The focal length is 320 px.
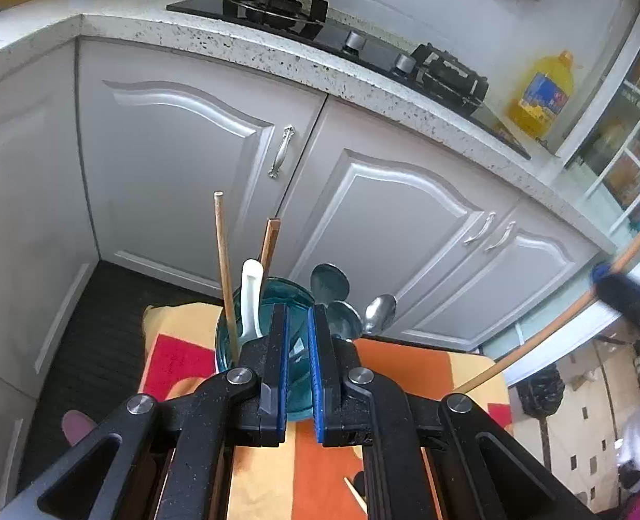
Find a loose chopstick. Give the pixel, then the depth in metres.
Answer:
[356, 495], 0.308 metres

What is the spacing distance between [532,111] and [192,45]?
1.007 m

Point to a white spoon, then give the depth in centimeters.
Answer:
[251,294], 22.3 centimeters

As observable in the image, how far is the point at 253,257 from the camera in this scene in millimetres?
741

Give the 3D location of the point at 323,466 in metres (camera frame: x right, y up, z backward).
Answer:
(0.009, -0.245, -0.322)

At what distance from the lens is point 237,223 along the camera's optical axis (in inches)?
25.89

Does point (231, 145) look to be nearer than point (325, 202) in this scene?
Yes

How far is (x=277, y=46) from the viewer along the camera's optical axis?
1.211 feet

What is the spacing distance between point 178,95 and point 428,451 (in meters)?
0.546

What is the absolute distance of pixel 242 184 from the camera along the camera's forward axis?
0.577 metres

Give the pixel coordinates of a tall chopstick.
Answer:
(223, 263)

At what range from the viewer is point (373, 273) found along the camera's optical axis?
0.769 meters

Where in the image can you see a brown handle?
(269, 242)

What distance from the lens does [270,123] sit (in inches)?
18.85

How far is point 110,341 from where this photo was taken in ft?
2.288

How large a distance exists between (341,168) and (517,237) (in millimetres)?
462

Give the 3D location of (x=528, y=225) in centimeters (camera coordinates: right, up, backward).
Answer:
(48.6, 7.1, -62.4)

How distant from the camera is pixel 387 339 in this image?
104.6 centimetres

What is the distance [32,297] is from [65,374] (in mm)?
257

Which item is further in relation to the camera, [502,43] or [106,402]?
[502,43]

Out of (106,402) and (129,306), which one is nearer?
(106,402)
